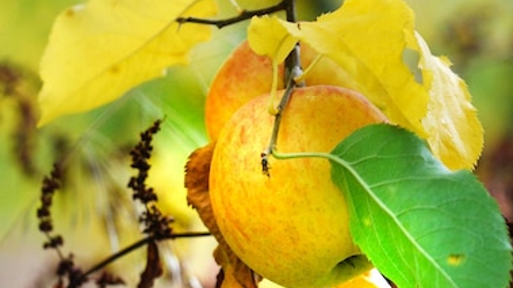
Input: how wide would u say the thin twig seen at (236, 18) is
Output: 3mm
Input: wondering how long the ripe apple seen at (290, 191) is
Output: 67mm
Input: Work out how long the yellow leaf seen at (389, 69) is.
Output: 85mm
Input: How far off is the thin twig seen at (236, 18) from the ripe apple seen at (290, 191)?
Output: 93mm
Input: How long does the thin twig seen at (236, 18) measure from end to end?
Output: 40mm
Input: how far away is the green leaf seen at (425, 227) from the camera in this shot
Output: 464mm
